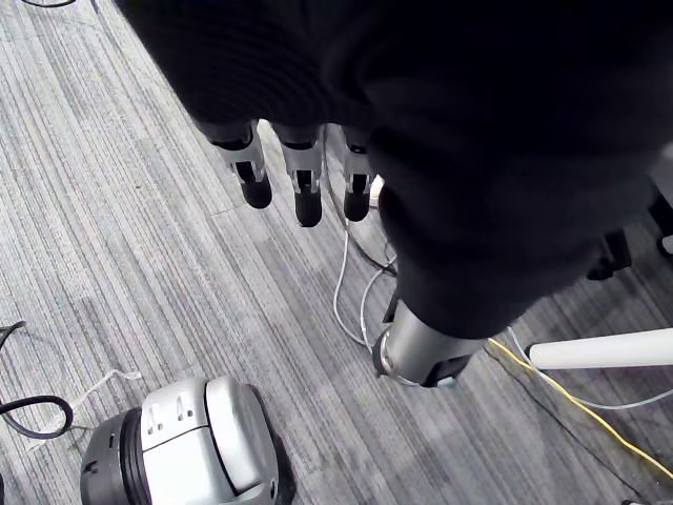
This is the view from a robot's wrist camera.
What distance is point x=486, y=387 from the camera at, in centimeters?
66.0 centimeters
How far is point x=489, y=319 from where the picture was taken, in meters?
0.063 meters
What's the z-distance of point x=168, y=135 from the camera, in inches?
25.2 inches
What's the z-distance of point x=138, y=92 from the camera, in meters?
0.648 meters
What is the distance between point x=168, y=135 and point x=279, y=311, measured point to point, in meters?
0.422 meters
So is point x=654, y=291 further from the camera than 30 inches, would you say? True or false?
true
